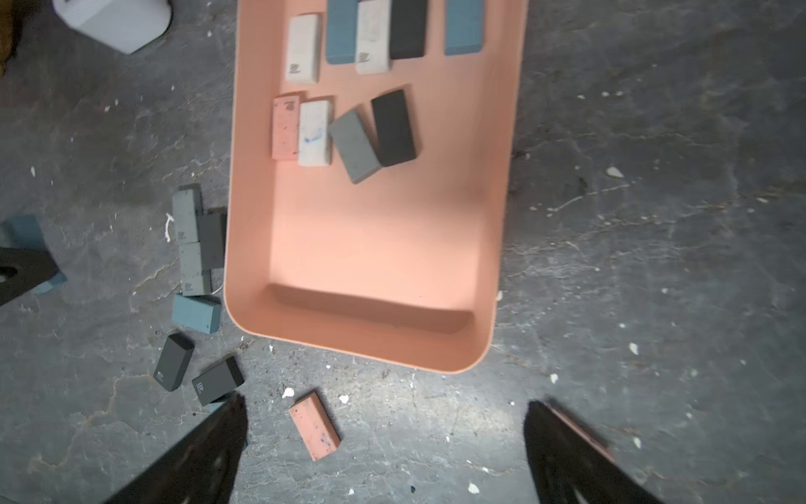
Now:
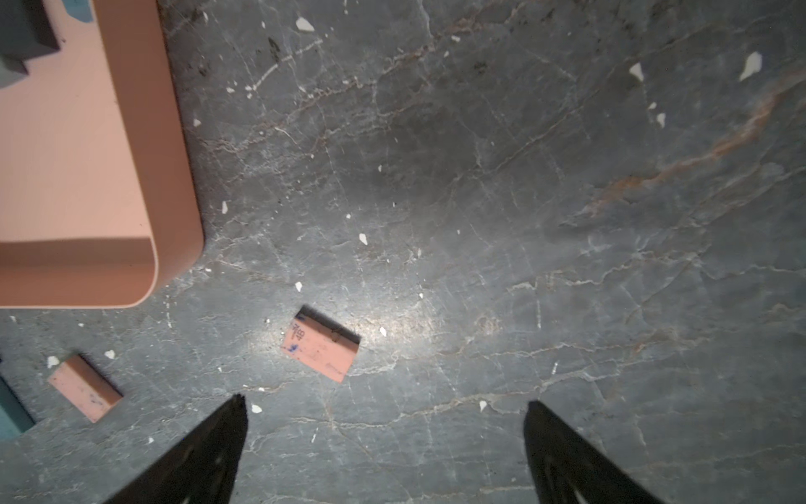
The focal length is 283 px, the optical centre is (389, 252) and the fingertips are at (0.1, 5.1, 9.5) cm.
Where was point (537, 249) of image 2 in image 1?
out of view
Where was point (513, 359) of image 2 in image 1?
out of view
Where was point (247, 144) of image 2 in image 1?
[537, 250]
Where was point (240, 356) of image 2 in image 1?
[473, 431]
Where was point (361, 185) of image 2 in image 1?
[641, 301]
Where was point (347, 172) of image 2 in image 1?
[630, 288]
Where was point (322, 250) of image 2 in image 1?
[587, 350]
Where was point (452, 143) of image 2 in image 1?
[746, 282]
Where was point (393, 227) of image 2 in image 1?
[669, 344]
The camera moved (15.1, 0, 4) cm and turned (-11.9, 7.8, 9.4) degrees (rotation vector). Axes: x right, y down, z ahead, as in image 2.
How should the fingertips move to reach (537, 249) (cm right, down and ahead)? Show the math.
In image 1: out of view, so can't triangulate
Depth ≈ 16.0 cm
Right of the camera = (x − centre x) × depth / focal length = (537 − 389) × 16.0 / 283 = 8.4 cm
Down from the camera = (y − centre y) × depth / focal length = (249 − 252) × 16.0 / 283 = -0.2 cm
Offset = (right, down, depth) − fingertips = (8.4, -0.2, 16.0) − (0.1, 5.1, 9.5) = (8.3, -5.3, 6.5) cm
Between the fingers? no
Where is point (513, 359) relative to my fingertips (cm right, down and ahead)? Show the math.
In image 1: out of view, so can't triangulate
Depth ≈ 18.0 cm
Right of the camera ≈ 7.9 cm
Down from the camera ≈ 6.4 cm
Offset = (right, down, depth) − fingertips = (7.9, 6.4, 18.0) − (0.1, 5.1, 9.5) = (7.8, 1.3, 8.5) cm
Between the fingers? no
